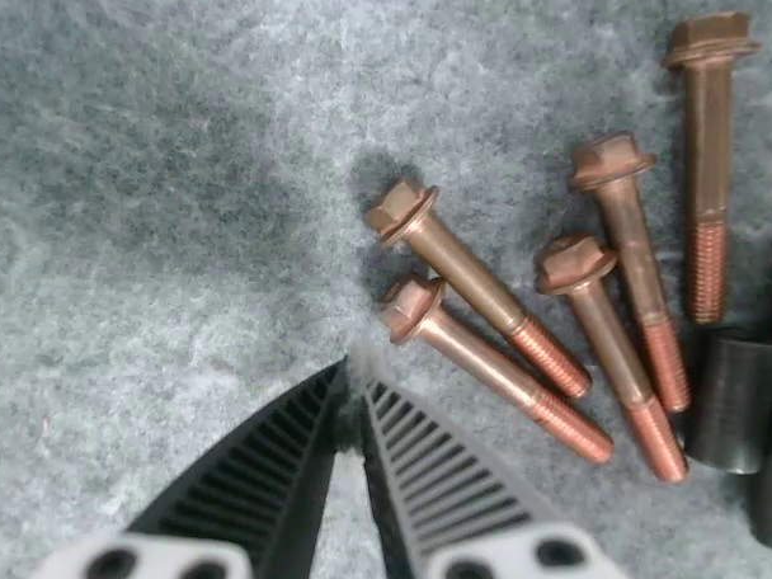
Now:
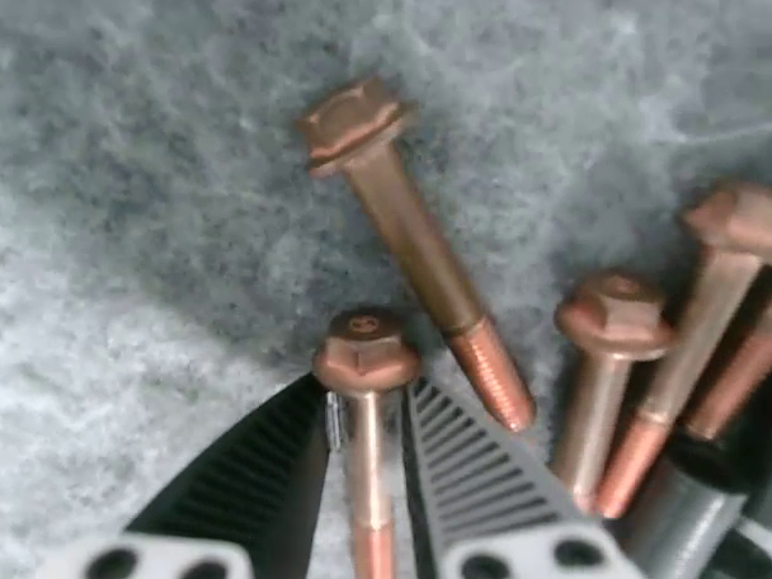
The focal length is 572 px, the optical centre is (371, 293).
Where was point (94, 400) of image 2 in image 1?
[266, 372]
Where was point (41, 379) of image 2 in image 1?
[227, 361]
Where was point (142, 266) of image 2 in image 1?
[298, 254]
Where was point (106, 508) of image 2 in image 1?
hidden
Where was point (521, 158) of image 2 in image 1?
[535, 129]
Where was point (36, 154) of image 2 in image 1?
[226, 189]
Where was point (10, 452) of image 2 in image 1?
[201, 435]
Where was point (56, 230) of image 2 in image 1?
[239, 240]
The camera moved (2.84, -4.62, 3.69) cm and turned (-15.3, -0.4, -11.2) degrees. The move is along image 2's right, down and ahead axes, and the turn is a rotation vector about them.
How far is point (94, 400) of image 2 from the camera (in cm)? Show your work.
Match in image 1: (266, 372)
Lens distortion: small
With the camera's turn undone = (266, 372) rotated by (15.3, 0.4, 11.2) degrees = (271, 198)
Shift in y = 198 - 400 = -202 px
Pixels from centre = 198 - 293 = -95 px
Depth = (focal length × move down - pixels from centre × move ahead) / shift = (572 × (-4.62) - (-95) × 3.69) / (-202) = (-2642.64 - (-350.55)) / (-202) = -2292.09 / (-202) = 11.3 cm
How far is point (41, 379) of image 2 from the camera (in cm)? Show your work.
Match in image 1: (227, 361)
Lens distortion: small
With the camera's turn undone = (227, 361) rotated by (15.3, 0.4, 11.2) degrees = (234, 179)
Shift in y = 179 - 379 = -200 px
Pixels from centre = 179 - 293 = -114 px
Depth = (focal length × move down - pixels from centre × move ahead) / shift = (572 × (-4.62) - (-114) × 3.69) / (-200) = (-2642.64 - (-420.66)) / (-200) = -2221.98 / (-200) = 11.1 cm
